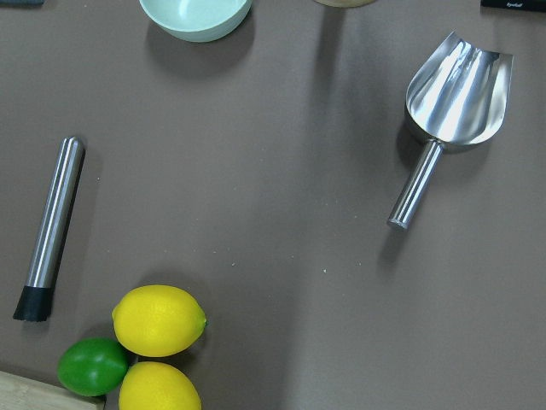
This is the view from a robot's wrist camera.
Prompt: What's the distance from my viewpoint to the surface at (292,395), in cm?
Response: approximately 39.1 cm

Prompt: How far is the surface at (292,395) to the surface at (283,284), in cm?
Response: approximately 10.8 cm

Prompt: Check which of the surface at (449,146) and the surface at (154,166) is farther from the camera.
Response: the surface at (154,166)

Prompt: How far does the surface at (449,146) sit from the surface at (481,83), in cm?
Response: approximately 9.2 cm

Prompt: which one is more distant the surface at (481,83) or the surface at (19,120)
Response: the surface at (19,120)

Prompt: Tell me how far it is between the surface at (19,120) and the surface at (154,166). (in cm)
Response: approximately 19.0 cm

